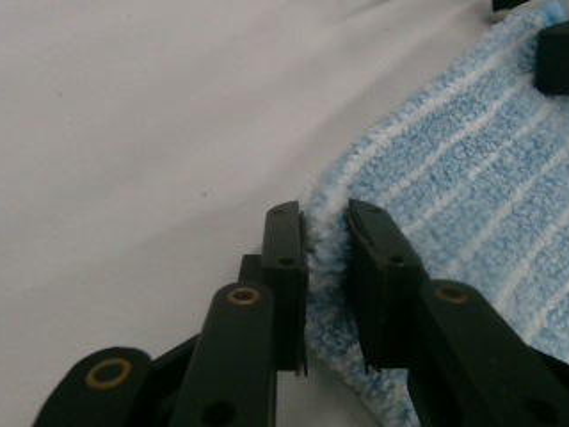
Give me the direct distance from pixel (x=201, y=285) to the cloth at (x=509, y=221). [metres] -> 0.096 meters
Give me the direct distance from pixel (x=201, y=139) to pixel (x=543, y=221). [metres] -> 0.113 meters
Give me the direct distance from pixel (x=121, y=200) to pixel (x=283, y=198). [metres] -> 0.048 meters
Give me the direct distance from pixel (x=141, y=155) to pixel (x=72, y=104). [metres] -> 0.027 meters
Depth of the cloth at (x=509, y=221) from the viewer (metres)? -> 0.121 meters
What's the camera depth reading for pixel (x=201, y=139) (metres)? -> 0.123 meters
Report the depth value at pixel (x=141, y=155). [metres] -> 0.116 meters
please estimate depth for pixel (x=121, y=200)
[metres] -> 0.110 meters
